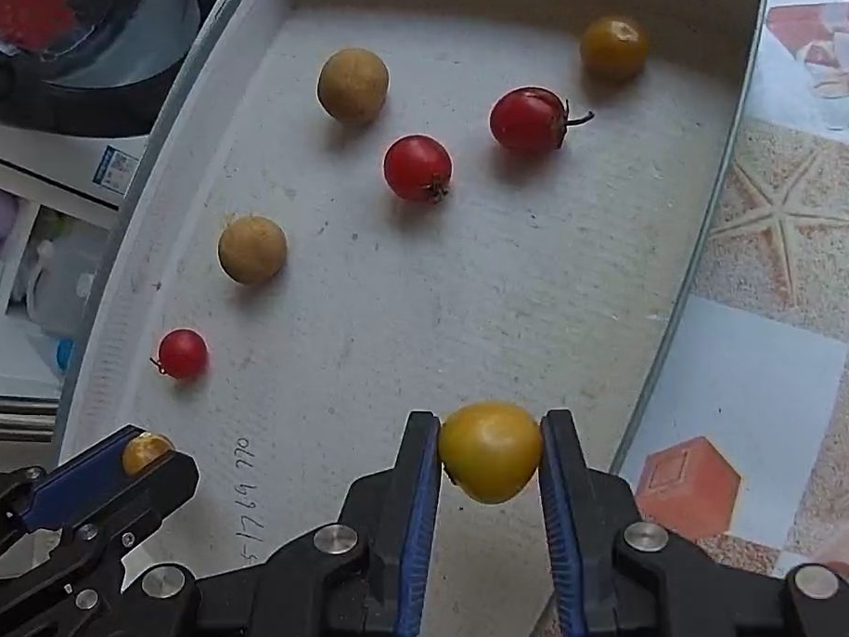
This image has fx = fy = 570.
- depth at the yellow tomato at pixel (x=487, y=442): 107 millimetres
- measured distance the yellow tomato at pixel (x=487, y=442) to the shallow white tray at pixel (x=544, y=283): 75 millimetres
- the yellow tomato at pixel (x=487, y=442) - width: 21 millimetres
